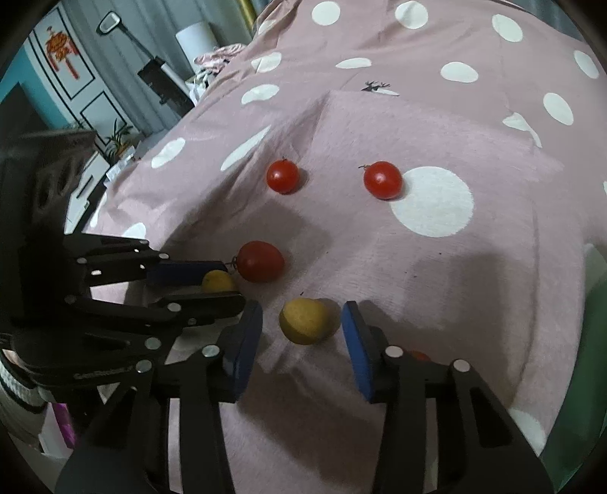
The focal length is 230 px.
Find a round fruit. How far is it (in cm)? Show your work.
Location: (260, 263)
Endpoints: (238, 251), (281, 274)
Size in pixels = sqrt((281 - 238)^2 + (274 - 251)^2) = 49 px
Real size: about 3.2 cm
Depth = focal length * real size / size in pixels = 230 * 3.2 / 49 = 15.0 cm
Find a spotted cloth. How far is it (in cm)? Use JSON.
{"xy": [445, 71], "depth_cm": 25.1}
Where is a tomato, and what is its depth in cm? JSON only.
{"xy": [382, 179], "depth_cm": 15.3}
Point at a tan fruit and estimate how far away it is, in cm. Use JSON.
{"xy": [216, 280], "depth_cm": 14.3}
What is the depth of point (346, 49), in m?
0.350
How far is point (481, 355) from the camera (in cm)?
8.9
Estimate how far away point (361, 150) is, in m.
0.195
